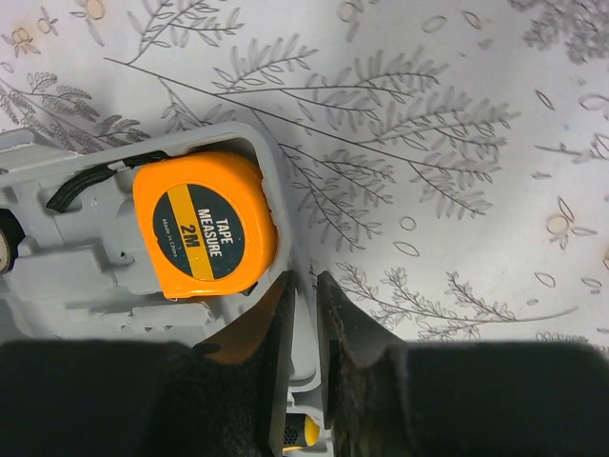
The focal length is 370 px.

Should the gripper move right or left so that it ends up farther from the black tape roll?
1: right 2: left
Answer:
1
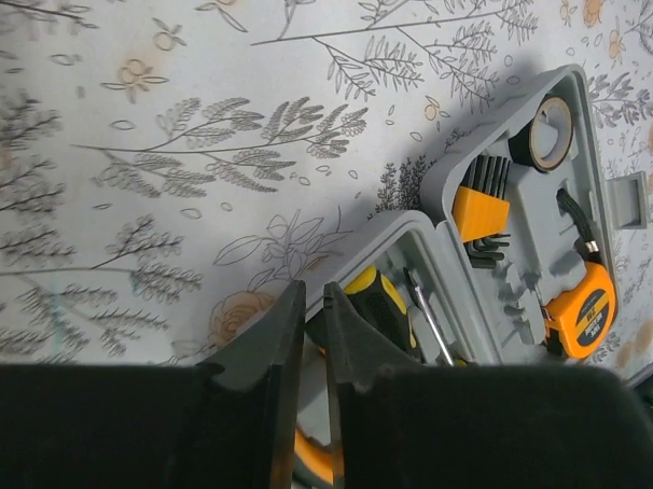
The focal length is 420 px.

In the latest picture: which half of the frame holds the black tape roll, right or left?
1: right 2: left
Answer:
1
